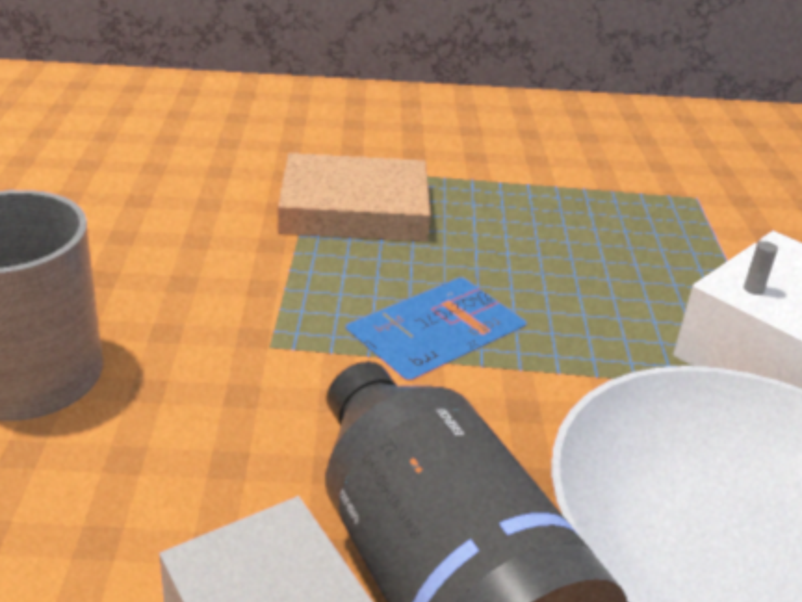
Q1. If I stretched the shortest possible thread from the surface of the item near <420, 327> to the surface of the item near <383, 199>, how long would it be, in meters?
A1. 0.042 metres

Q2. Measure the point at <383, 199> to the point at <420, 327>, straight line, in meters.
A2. 0.108 metres

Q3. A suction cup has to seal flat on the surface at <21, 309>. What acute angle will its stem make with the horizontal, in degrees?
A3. 0 degrees

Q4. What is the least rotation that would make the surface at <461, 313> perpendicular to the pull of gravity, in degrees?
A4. 0 degrees

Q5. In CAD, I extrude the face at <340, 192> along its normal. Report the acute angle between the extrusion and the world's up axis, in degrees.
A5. 0 degrees

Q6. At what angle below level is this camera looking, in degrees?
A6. 35 degrees

